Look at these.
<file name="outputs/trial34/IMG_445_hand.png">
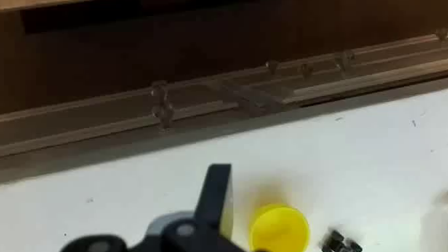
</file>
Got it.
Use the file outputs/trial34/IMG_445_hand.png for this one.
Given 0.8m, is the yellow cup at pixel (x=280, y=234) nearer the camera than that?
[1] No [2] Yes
[2]
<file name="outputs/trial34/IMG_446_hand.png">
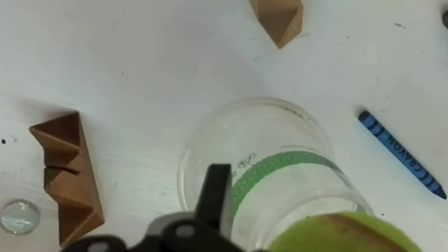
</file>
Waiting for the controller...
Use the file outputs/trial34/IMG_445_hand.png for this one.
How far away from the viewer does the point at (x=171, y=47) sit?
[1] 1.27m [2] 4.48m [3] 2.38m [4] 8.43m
[1]
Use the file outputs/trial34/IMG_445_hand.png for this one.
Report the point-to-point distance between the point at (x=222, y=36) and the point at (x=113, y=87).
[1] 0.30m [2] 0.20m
[1]
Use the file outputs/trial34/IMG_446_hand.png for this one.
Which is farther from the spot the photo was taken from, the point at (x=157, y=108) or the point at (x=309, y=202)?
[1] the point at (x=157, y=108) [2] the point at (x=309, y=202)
[1]
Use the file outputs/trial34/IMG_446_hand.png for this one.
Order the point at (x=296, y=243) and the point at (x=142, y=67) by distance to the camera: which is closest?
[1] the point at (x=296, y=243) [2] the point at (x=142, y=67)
[1]
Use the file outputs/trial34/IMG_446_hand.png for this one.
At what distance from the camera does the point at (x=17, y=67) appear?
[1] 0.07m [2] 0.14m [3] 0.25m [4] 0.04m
[3]
